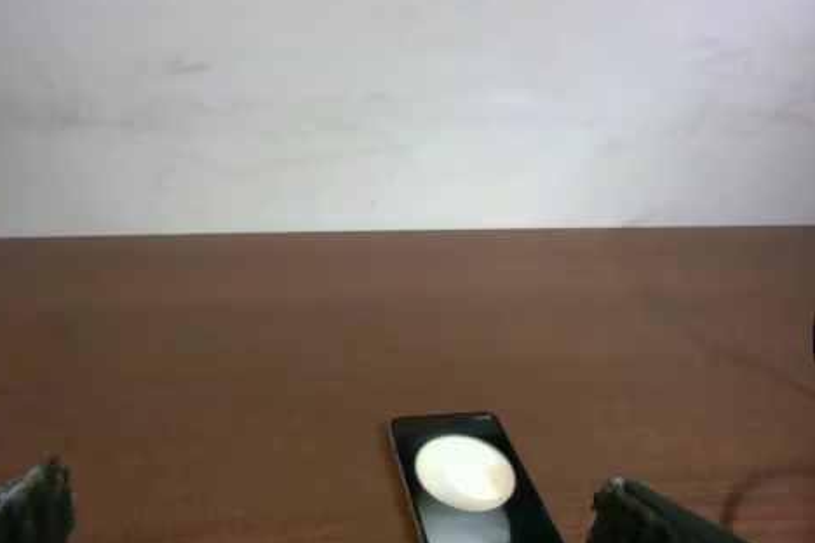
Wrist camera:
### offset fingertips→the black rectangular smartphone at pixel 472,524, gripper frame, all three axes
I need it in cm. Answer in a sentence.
Relative to the gripper's fingertips, the black rectangular smartphone at pixel 472,524 is positioned 6.8 cm right, 16.0 cm down and 14.3 cm forward.

